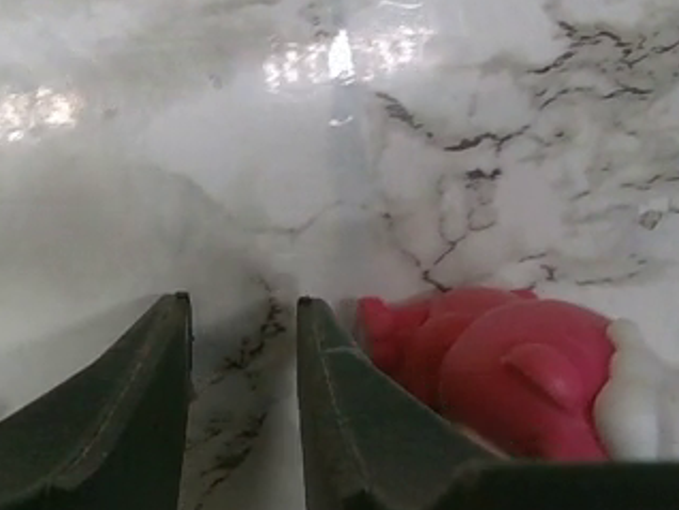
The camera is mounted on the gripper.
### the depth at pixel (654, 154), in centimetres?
It's roughly 17.3 cm from the lens.

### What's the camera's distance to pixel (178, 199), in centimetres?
Depth: 15.1 cm.

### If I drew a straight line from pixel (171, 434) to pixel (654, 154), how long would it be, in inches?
Around 4.4 in.

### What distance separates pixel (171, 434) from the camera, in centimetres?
Around 12.4 cm.

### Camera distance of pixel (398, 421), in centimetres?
I'd estimate 9.2 cm.

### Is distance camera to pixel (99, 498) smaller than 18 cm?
yes

